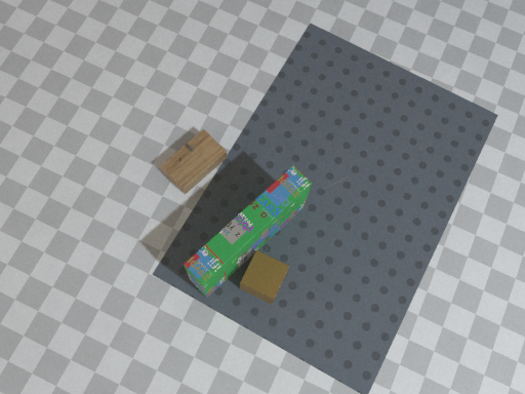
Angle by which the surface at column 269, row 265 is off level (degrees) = 0
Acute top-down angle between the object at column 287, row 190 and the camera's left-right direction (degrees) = 44
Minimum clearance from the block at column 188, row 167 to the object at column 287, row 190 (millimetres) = 76
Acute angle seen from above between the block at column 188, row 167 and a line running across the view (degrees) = 45
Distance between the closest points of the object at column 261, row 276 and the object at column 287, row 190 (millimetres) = 4
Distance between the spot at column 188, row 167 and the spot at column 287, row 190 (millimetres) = 130
